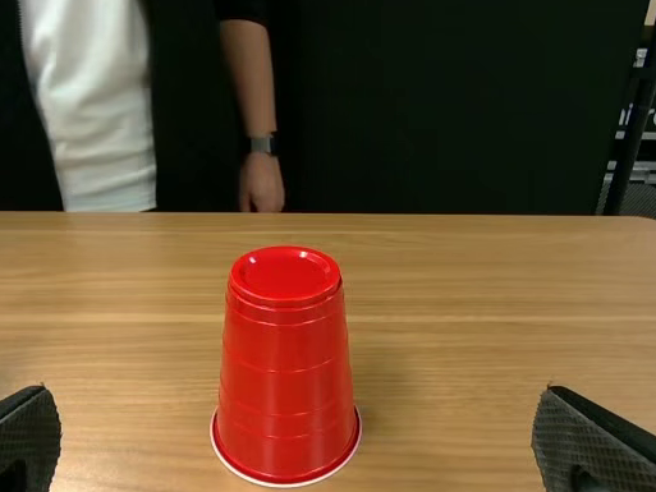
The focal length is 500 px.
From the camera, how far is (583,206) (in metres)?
1.03

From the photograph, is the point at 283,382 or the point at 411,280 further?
the point at 411,280

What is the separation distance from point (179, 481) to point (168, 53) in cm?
50.1

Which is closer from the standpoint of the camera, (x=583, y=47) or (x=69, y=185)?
(x=69, y=185)

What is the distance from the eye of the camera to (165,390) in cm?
34.6

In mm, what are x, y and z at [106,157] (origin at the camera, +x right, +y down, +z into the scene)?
(-291, -116, 630)

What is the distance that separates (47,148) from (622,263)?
70.2cm

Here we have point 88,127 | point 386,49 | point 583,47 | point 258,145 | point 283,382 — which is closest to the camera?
point 283,382

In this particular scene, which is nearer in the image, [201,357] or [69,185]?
[201,357]

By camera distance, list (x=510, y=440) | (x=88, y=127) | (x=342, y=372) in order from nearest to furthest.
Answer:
(x=342, y=372) → (x=510, y=440) → (x=88, y=127)

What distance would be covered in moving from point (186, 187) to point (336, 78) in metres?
0.32

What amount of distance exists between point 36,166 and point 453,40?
0.68 meters

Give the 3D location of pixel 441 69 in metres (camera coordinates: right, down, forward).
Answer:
(0.193, -0.302, 0.854)

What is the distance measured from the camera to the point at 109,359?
371 mm

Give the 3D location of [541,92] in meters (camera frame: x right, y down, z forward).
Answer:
(0.381, -0.276, 0.905)

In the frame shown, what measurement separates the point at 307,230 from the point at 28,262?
12.05 inches

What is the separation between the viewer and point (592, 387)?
0.37 m

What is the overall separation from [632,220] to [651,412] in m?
0.38

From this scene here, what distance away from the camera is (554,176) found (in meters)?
0.99

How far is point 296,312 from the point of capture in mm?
254

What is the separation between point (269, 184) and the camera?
697 millimetres

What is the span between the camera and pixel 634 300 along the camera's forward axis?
479mm

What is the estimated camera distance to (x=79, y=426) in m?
0.31
